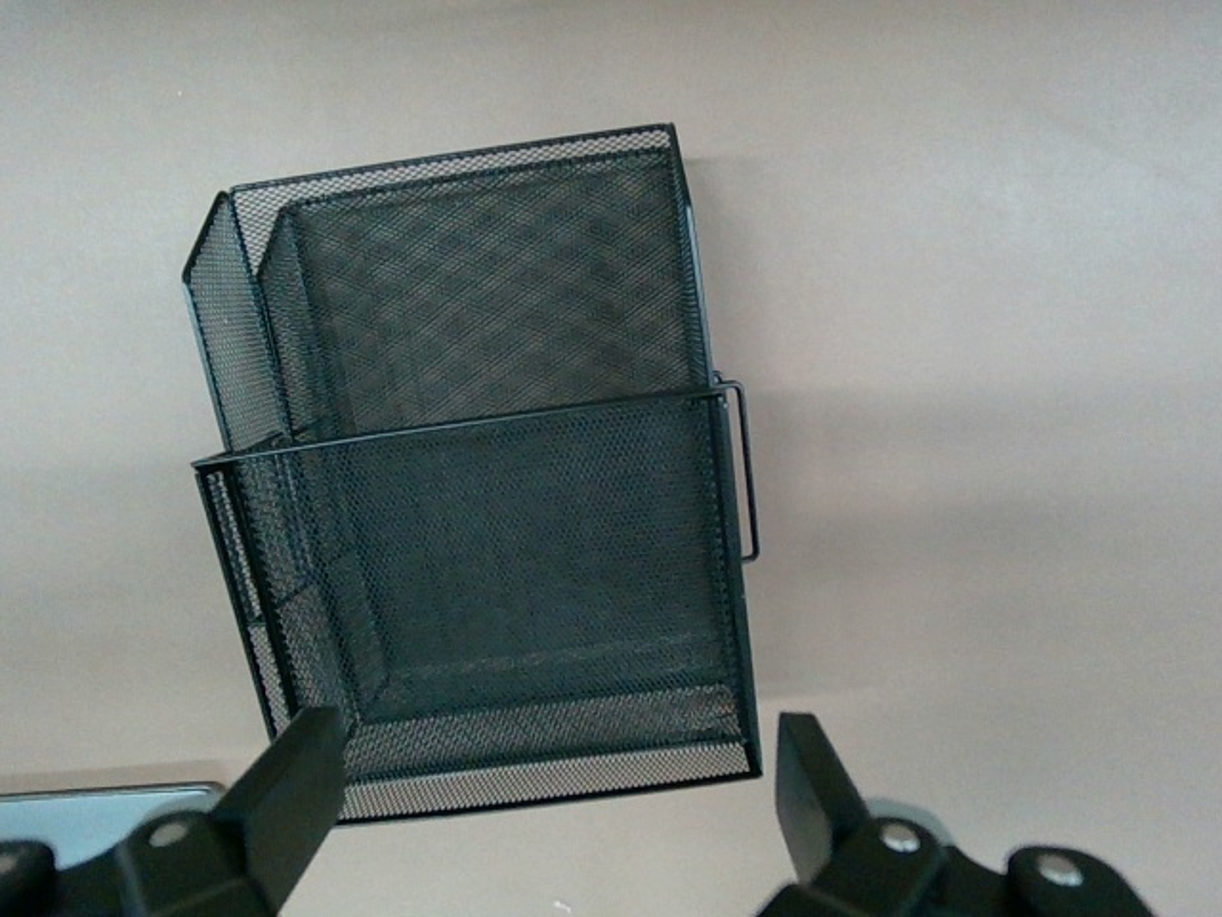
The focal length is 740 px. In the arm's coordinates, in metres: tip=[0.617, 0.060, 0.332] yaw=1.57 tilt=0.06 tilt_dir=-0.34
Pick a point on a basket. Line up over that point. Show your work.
Basket: at (468, 491)
Going straight down, the gripper lands at: (604, 465)
Gap right in the image ≈ -0.090 m
Gap up in the image ≈ -0.017 m
Image right, in the arm's axes = (cos(yaw), sin(yaw)) = (cos(1.57), sin(1.57)) = (0.001, 1.000)
Image up, in the arm's axes = (-sin(yaw), cos(yaw)) = (-1.000, 0.001)
Move = gap right × image right + gap up × image up = -0.090 × (0.001, 1.000) + (-0.017) × (-1.000, 0.001) = (0.017, -0.090) m
Goal = tip + move = (0.617, 0.060) + (0.017, -0.090) = (0.634, -0.030) m
Length of the move = √(0.017² + (-0.090)²) = 0.092 m
Lined up already (within 0.02 m)? 0.092 ≥ 0.02, so no
